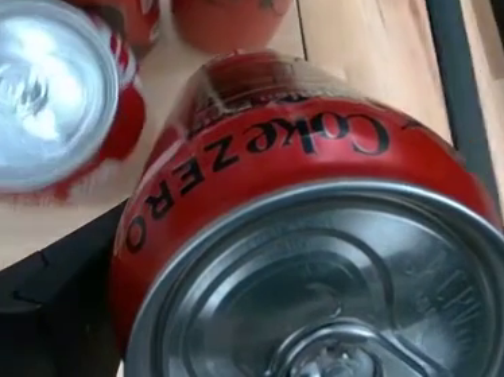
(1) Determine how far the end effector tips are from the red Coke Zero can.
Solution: Distance from the claw tips to the red Coke Zero can is estimated at 0.048m.
